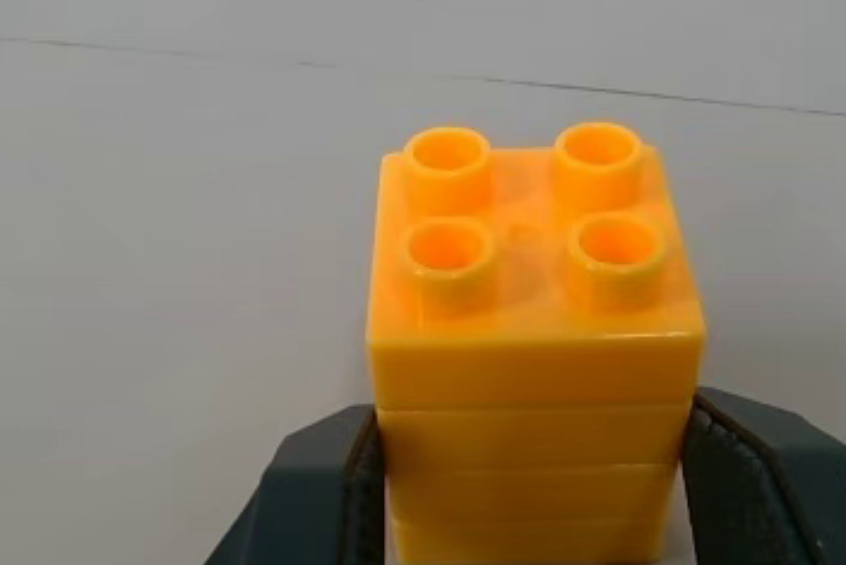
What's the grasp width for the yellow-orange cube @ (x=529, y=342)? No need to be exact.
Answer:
~0.03m
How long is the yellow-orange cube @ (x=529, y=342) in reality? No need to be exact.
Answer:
~0.04m
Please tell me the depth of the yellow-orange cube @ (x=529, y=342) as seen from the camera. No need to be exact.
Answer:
~0.09m
